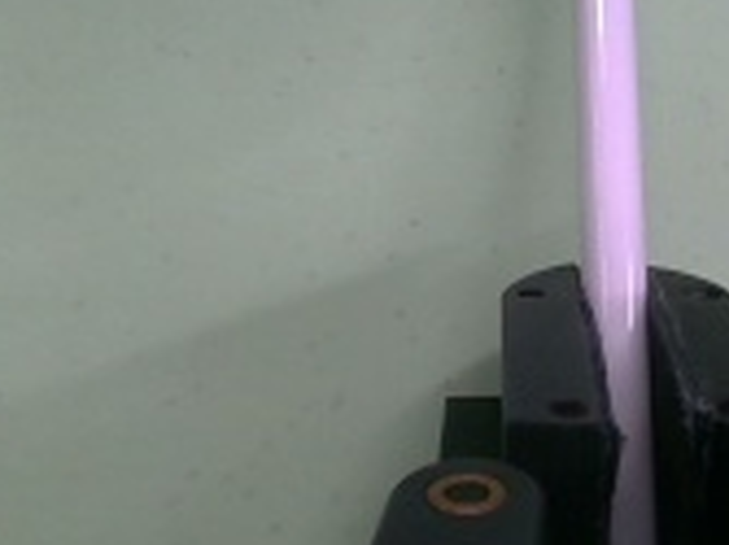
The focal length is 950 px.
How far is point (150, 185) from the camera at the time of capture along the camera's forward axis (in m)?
0.109

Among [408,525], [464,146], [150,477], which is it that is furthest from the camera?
[464,146]

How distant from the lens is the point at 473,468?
2.95 inches

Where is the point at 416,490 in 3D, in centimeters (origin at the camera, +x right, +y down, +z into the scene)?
(0.4, 1.7, 7.3)

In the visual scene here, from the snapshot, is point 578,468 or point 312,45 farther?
point 312,45

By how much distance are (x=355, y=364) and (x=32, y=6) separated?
0.053 m

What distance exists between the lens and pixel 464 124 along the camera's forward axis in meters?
0.121

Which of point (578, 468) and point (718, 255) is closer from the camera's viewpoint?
point (578, 468)

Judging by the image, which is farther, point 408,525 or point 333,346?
point 333,346

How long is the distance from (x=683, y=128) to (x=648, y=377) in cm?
5.0

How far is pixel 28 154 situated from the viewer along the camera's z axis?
0.352 feet

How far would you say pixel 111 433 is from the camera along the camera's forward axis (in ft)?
0.329

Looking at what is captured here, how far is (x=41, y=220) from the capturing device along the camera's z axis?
105 millimetres

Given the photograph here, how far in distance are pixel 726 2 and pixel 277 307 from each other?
83 mm

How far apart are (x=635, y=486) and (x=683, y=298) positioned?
20mm

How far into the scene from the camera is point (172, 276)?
4.20 inches

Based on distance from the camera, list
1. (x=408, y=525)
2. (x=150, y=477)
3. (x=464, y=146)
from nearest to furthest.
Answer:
(x=408, y=525)
(x=150, y=477)
(x=464, y=146)

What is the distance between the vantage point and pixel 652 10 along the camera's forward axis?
13.4cm

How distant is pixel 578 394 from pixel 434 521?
0.058 ft

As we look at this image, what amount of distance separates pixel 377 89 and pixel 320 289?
2.7 centimetres

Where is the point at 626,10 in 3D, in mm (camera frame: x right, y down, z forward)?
(36, -36, 128)

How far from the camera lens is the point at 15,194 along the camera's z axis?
0.347 feet

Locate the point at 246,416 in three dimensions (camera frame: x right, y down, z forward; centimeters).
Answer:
(-1.2, 1.6, 10.4)
